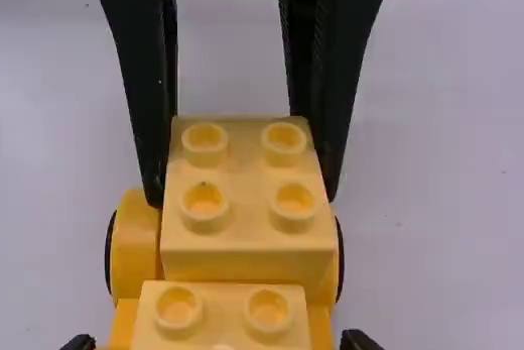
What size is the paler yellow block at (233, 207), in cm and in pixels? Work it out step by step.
True size ≈ 3.3 cm
Edge pixels: (165, 204), (331, 212)
Size in the image = √((331 − 165)² + (212 − 204)²) = 166 px
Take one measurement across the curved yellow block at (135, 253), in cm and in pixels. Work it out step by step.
True size ≈ 2.7 cm
Edge pixels: (134, 189), (136, 298)
Size in the image = √((136 − 134)² + (298 − 189)²) = 109 px
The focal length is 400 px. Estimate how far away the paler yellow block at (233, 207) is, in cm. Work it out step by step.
Distance = focal length × true size / size in the image = 400 × 3.3 / 166 = 8.0 cm
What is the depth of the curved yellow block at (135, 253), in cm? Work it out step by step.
Distance = focal length × true size / size in the image = 400 × 2.7 / 109 = 9.9 cm
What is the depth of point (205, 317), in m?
0.072
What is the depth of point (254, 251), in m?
0.074
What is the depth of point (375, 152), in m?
0.164
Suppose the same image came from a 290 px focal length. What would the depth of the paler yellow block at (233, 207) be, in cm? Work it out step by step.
Distance = focal length × true size / size in the image = 290 × 3.3 / 166 = 5.8 cm
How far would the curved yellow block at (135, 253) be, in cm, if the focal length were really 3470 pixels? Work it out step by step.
Distance = focal length × true size / size in the image = 3470 × 2.7 / 109 = 86.0 cm
